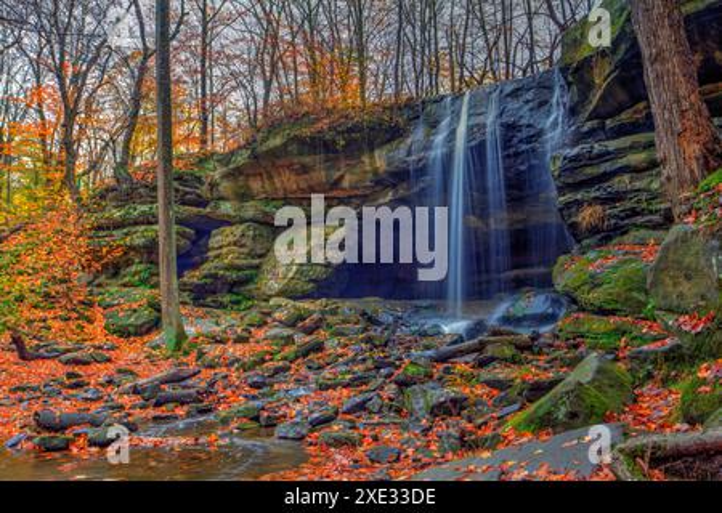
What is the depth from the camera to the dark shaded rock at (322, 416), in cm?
660.5
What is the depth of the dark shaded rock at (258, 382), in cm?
875.0
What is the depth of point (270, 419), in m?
6.801
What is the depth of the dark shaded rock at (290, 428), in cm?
622.7
